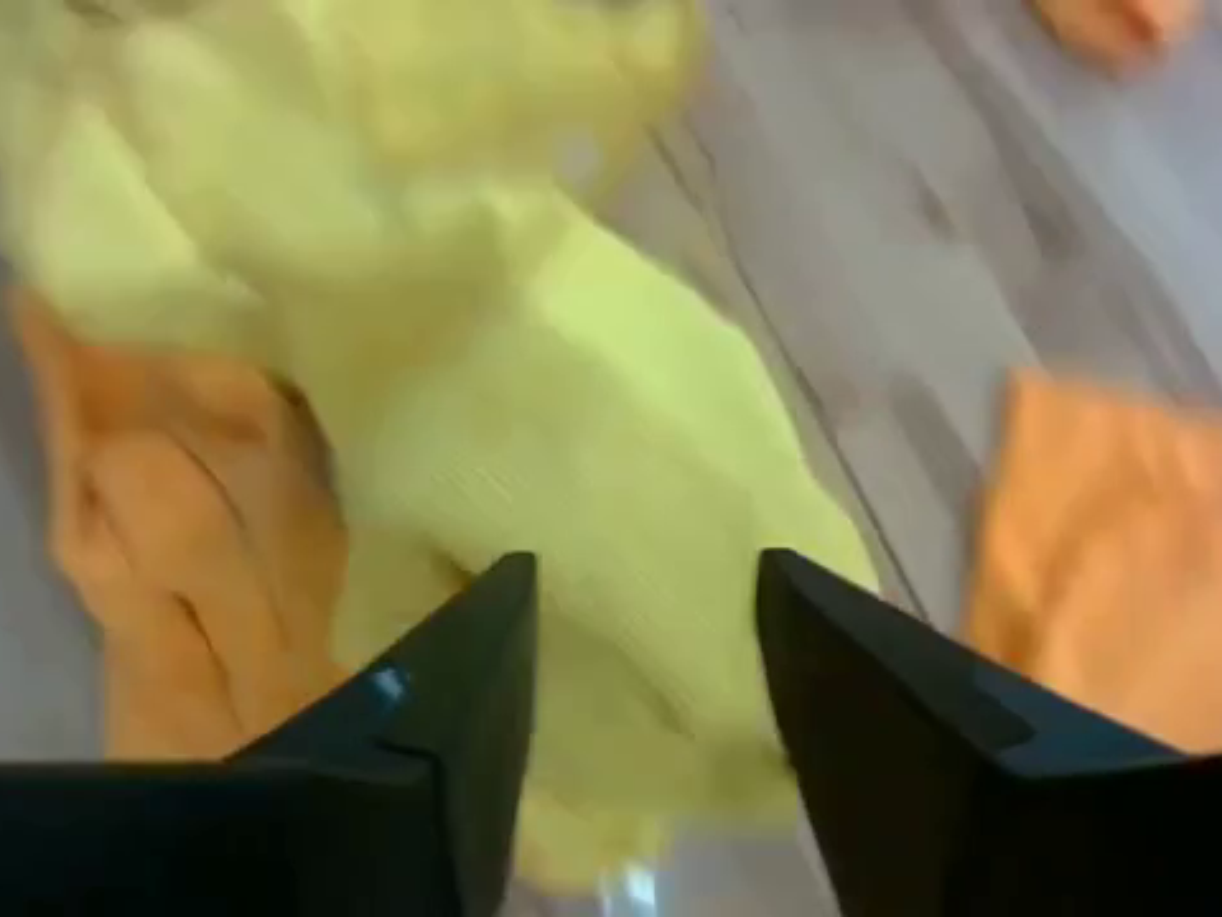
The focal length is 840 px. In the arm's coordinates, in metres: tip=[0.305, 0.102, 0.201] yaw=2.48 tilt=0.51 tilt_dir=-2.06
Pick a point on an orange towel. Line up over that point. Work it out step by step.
Orange towel: pixel (1190, 589)
Going straight down, the gripper lands at: (673, 581)
Error right in the image: about 0.188 m
Error up in the image: about -0.003 m
Image right, in the arm's axes = (cos(yaw), sin(yaw)) = (cos(2.48), sin(2.48)) = (-0.789, 0.614)
Image up, in the arm's axes = (-sin(yaw), cos(yaw)) = (-0.614, -0.789)
Move = error right * image right + error up * image up = 0.188 * (-0.789, 0.614) + (-0.003) * (-0.614, -0.789) = (-0.146, 0.118) m
Goal = tip + move = (0.305, 0.102) + (-0.146, 0.118) = (0.159, 0.220) m
Length of the move = sqrt((-0.146)^2 + 0.118^2) = 0.188 m
Lined up to begin with (within 0.02 m)? 0.188 >= 0.02, so no
